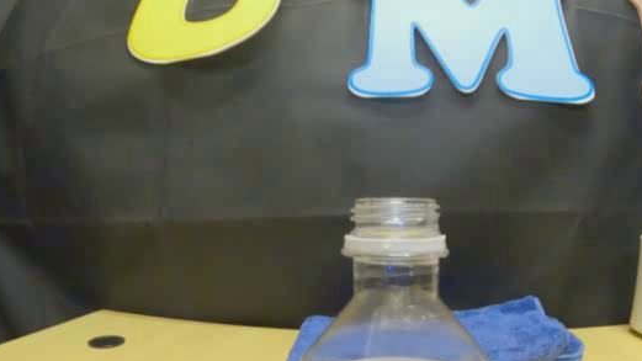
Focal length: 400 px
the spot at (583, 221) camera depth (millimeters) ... 482
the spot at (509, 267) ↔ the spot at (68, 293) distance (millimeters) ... 788
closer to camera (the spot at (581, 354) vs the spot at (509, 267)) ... spot at (581, 354)
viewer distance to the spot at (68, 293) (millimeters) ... 627
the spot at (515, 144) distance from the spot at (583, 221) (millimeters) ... 166
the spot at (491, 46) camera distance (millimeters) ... 529
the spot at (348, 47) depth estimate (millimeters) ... 582
